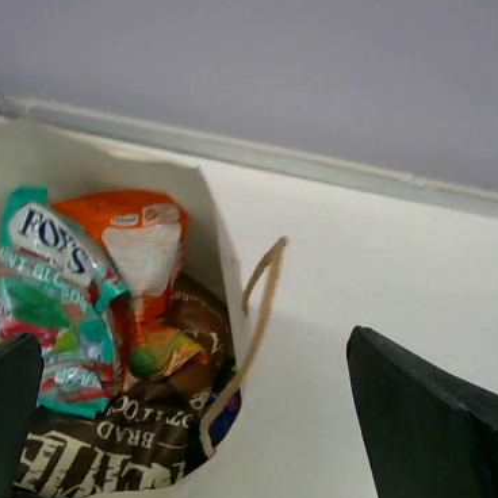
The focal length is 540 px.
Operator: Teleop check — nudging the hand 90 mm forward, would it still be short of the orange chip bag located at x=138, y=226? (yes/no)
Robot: yes
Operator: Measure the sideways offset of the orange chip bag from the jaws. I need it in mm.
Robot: left 47 mm
